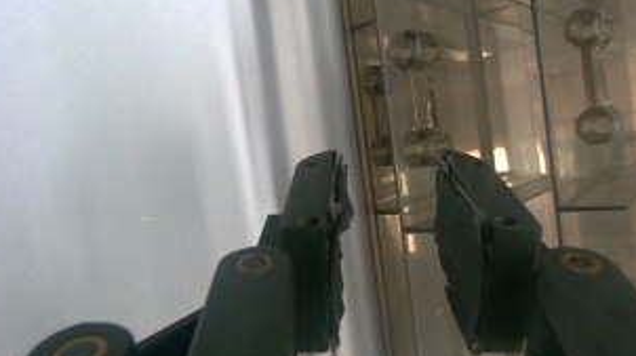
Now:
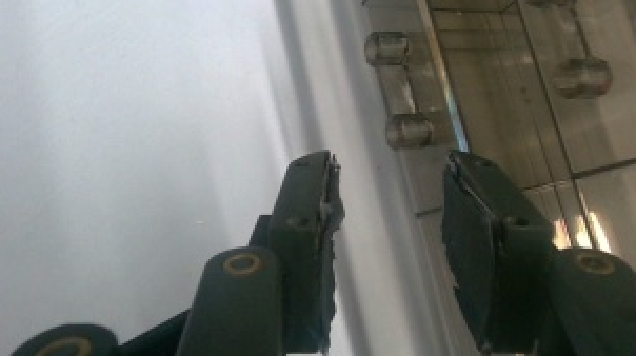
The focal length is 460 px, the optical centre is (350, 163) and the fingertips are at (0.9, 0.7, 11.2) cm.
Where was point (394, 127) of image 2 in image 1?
[418, 142]
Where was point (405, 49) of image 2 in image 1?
[437, 56]
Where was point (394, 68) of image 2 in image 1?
[420, 75]
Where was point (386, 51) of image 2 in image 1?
[419, 55]
